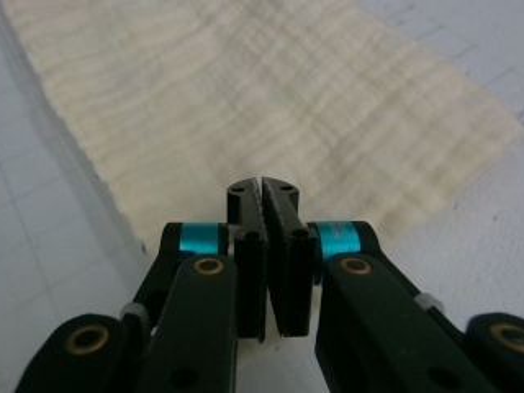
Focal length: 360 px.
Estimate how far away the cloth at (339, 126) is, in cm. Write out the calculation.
Physical span ≈ 18.8 cm
Endpoints: (67, 126), (519, 126)
Span in pixels = 519 − 67 = 452 px
Distance from the camera = focal length × physical span / span in pixels = 360 × 18.8 / 452 = 15.0 cm
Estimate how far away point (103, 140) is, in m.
0.15
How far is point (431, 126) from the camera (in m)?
0.15
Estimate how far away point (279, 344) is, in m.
0.10
